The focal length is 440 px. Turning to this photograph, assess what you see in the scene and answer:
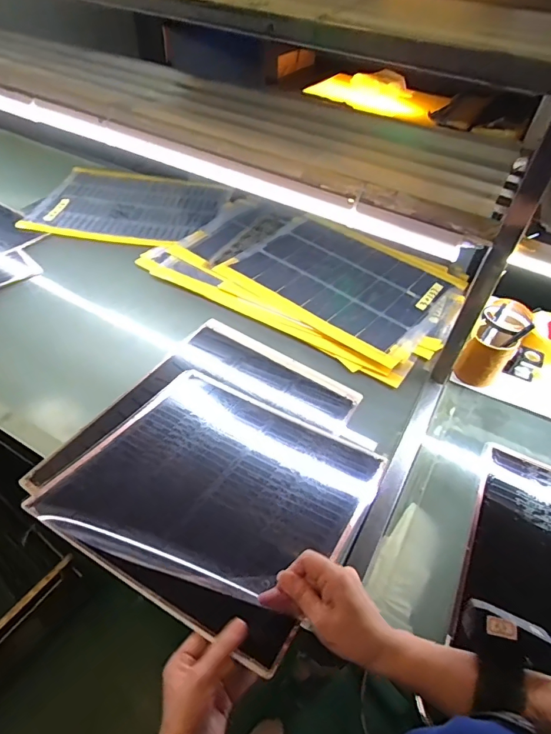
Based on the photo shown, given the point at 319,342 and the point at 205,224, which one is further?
the point at 205,224

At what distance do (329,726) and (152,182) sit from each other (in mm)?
1567

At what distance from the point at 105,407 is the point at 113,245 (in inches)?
21.57

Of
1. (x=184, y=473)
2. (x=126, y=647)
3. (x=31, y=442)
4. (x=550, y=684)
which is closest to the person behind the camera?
(x=550, y=684)

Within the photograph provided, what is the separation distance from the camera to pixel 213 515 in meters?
0.59

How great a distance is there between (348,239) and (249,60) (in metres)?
0.98

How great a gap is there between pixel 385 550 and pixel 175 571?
0.30 meters

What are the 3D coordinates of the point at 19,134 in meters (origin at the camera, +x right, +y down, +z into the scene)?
(-0.989, -0.898, 1.699)

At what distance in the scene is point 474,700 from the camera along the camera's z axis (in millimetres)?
365

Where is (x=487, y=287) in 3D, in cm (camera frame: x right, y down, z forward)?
(33.5, -12.5, 69.6)

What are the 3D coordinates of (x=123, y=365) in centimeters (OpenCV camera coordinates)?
(-30.8, -0.3, 89.2)

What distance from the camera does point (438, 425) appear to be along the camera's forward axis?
2.640ft

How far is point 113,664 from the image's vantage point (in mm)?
1201

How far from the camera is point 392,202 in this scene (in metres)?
0.68

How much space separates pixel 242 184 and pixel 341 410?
1.496 ft

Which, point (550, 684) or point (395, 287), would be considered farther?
point (395, 287)

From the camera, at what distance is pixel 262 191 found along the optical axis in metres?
0.80

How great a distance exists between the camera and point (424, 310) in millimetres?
1002

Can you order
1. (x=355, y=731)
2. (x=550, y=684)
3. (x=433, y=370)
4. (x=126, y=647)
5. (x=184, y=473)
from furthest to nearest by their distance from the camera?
(x=126, y=647)
(x=355, y=731)
(x=433, y=370)
(x=184, y=473)
(x=550, y=684)

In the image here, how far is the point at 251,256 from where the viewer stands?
3.644ft

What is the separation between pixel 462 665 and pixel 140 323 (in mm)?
1114

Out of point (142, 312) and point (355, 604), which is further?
point (142, 312)

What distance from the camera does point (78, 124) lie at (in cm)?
89.5
